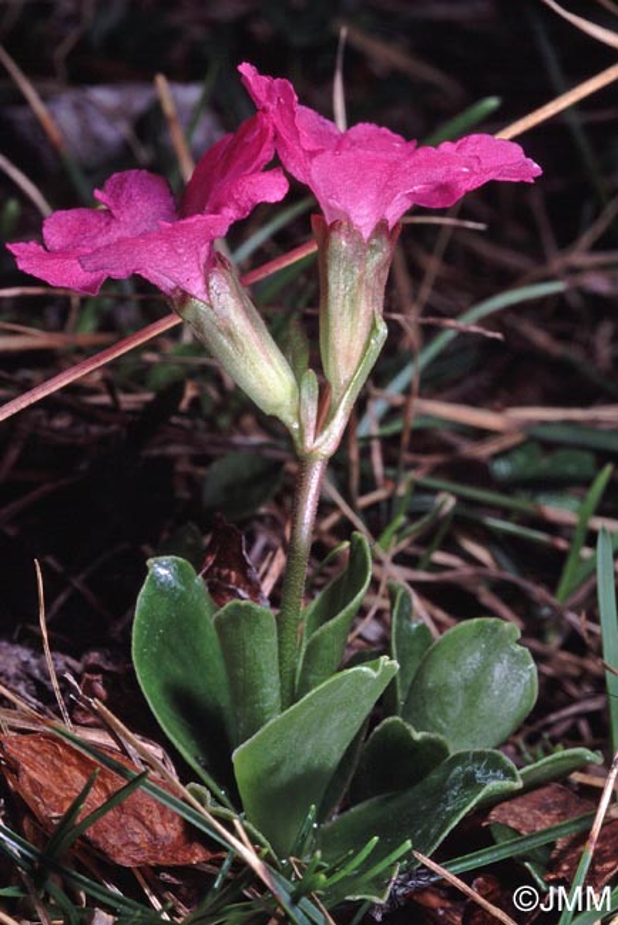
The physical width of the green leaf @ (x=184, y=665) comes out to eight millimetres.
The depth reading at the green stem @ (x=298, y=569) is one hundred fifty-four millimetres.
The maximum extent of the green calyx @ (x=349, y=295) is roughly seventeen millimetres.
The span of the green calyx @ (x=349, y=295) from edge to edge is six millimetres.
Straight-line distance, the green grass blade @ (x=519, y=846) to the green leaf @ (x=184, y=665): thirty-seven millimetres.
